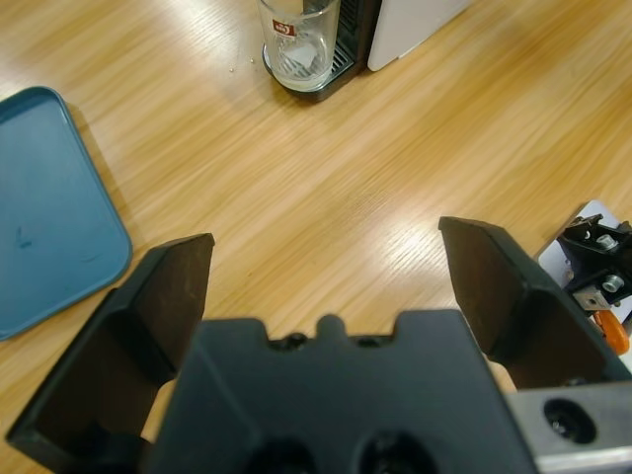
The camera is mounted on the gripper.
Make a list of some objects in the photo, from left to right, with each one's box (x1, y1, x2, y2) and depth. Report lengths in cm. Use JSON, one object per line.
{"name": "blue plastic tray", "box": [0, 87, 131, 340], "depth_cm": 29.0}
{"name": "clear glass cup", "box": [258, 0, 341, 91], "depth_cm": 23.7}
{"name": "black coffee machine", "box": [283, 0, 468, 102], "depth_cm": 28.8}

